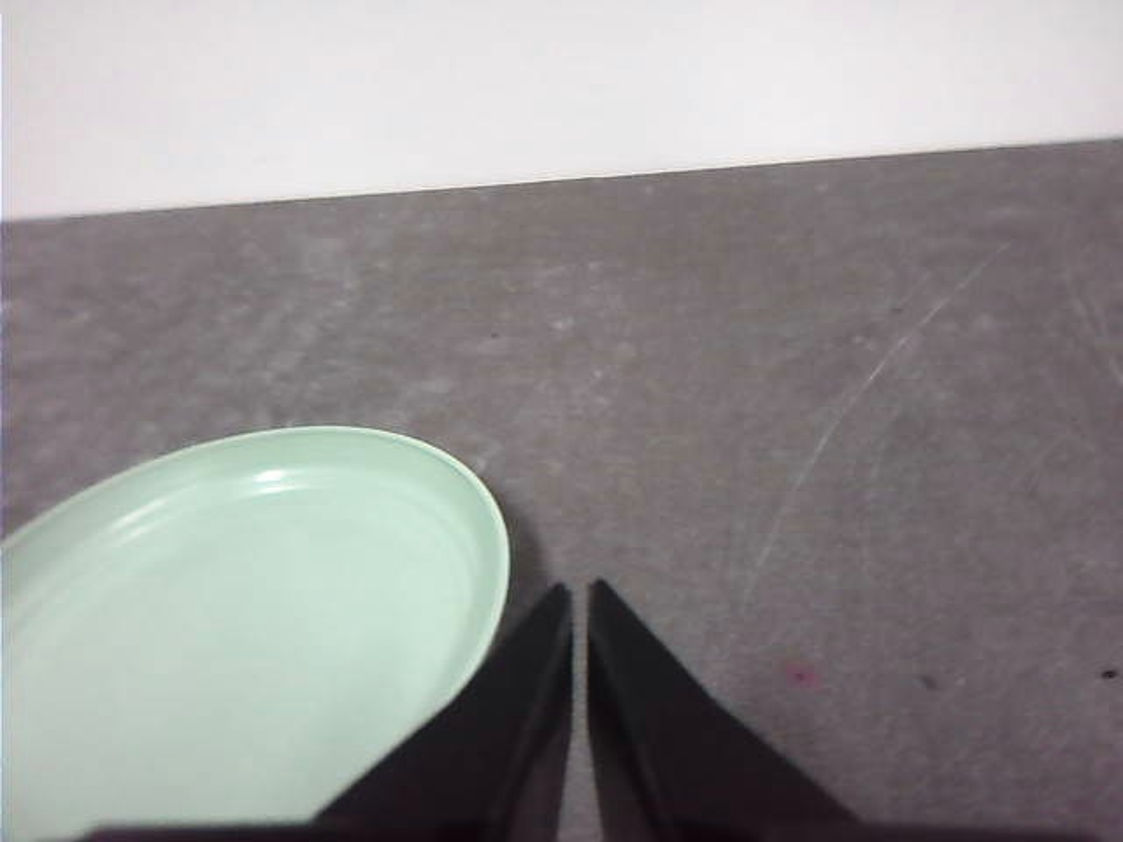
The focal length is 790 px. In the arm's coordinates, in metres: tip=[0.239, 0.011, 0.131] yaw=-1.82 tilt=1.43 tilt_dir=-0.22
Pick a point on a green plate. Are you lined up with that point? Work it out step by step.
Green plate: pixel (230, 614)
Going straight down, the gripper lands: below the image
Offset right in the image ≈ -0.144 m
Offset up in the image ≈ 0.125 m
Image right, in the arm's axes = (cos(yaw), sin(yaw)) = (cos(-1.82), sin(-1.82)) = (-0.247, -0.969)
Image up, in the arm's axes = (-sin(yaw), cos(yaw)) = (0.969, -0.247)
Move = offset right × image right + offset up × image up = -0.144 × (-0.247, -0.969) + 0.125 × (0.969, -0.247) = (0.157, 0.109) m
Goal = tip + move = (0.239, 0.011) + (0.157, 0.109) = (0.396, 0.120) m
Length of the move = √(0.157² + 0.109²) = 0.191 m
Lined up (within 0.02 m)? 0.191 ≥ 0.02, so no
